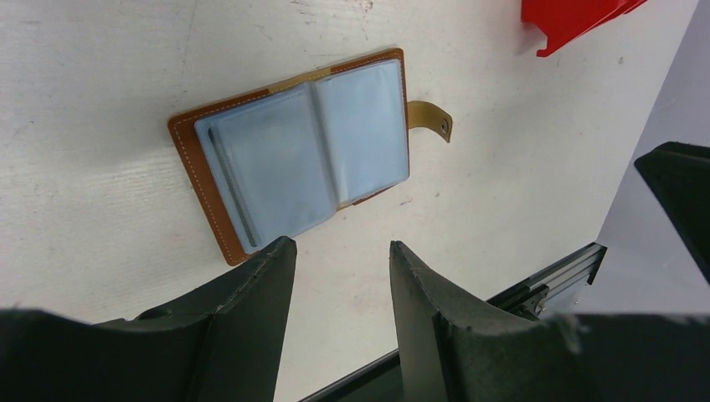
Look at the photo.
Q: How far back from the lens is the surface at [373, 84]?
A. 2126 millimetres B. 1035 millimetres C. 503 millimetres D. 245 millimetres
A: D
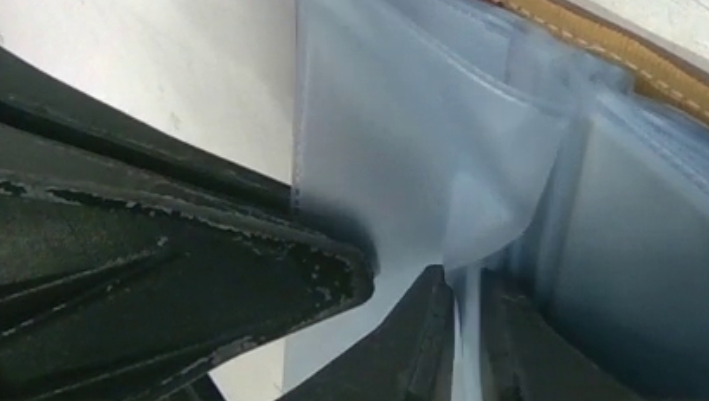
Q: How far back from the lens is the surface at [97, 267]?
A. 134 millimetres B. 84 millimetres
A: A
